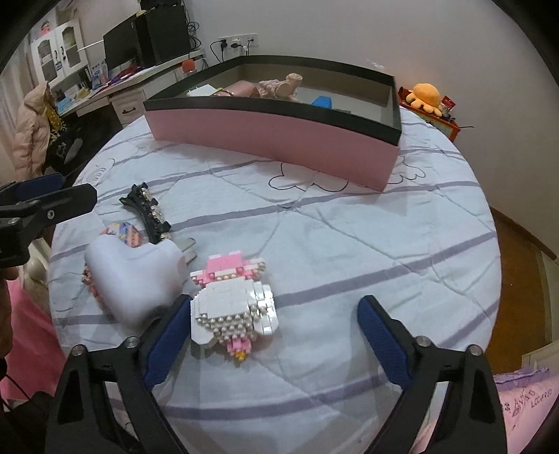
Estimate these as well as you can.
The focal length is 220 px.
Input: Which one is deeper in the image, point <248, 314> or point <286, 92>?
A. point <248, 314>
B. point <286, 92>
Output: B
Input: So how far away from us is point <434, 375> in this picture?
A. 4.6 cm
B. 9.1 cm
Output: A
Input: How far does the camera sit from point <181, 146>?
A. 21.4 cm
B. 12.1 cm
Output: A
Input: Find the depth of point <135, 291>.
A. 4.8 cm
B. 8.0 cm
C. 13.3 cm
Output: B
